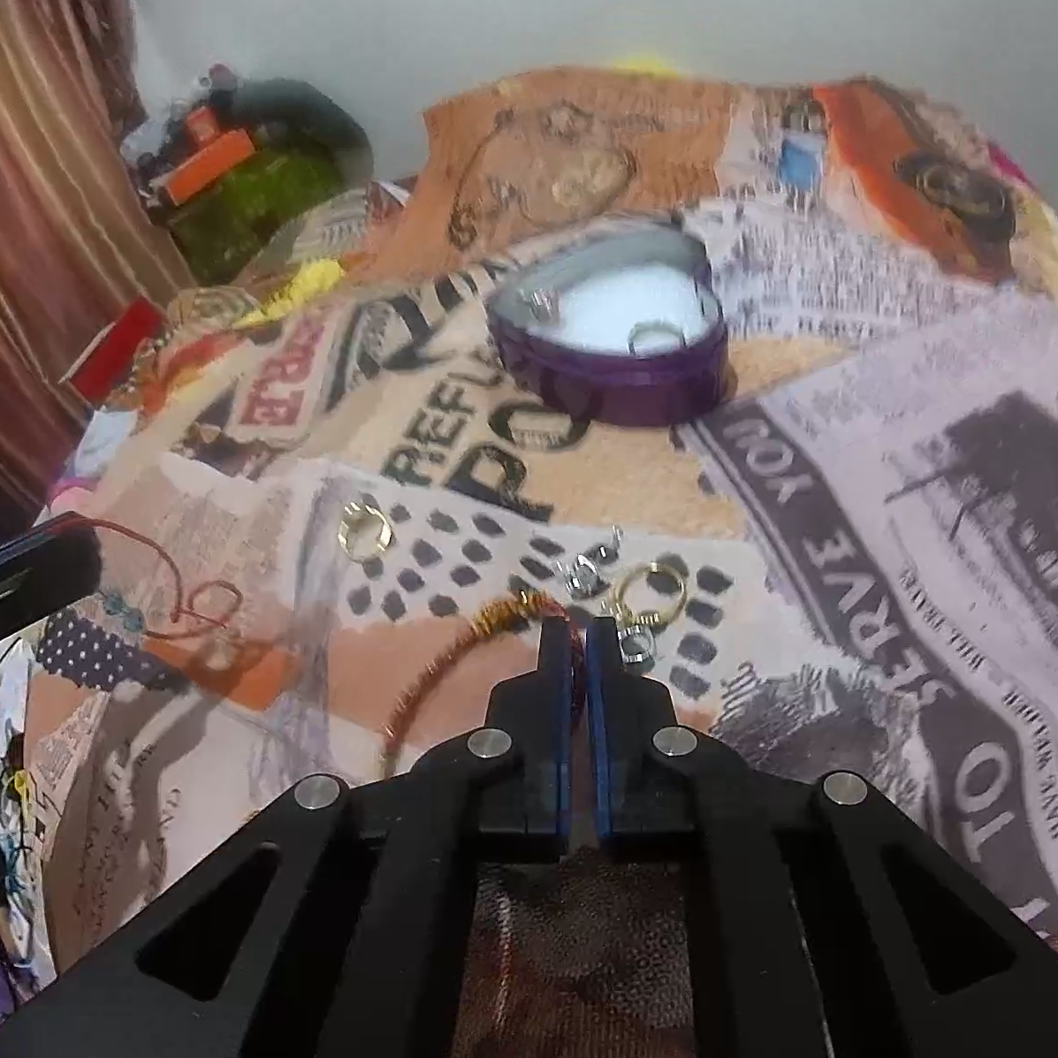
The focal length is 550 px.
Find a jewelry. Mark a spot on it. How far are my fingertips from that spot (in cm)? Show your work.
Where the fingertips would meet: at (569, 651), depth: about 12.9 cm
Jewelry: at (361, 516), depth: about 18.3 cm
Ahead = object depth - fingertip depth = 18.3 - 12.9 = 5.4 cm
Right of the fingertips: about -7.3 cm
Down from the fingertips: about -3.1 cm
Straight-line distance = sqrt(ahead^2 + right^2 + down^2) = sqrt(5.4^2 + (-7.3)^2 + (-3.1)^2) = 9.6 cm
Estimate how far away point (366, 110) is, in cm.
127.4
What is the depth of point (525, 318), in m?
0.215
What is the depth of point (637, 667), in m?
0.136
